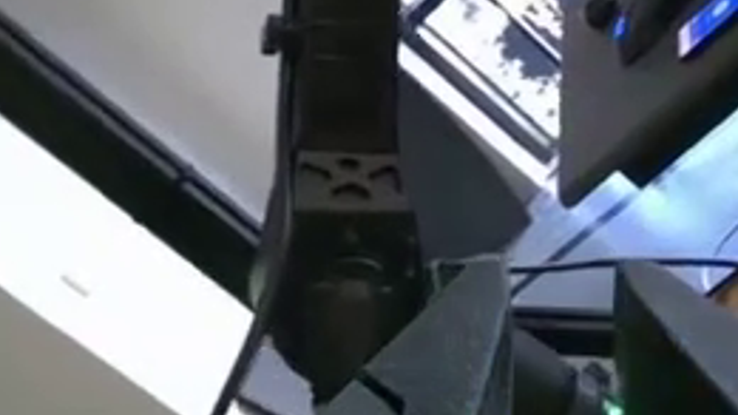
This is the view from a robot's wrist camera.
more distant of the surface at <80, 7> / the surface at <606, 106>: The surface at <80, 7>.
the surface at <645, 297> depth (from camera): 9.2 cm.
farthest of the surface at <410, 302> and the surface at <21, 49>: The surface at <21, 49>.
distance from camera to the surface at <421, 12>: 356.7 cm.
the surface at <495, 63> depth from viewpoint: 359.6 cm.
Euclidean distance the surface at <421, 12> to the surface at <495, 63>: 35.4 cm.
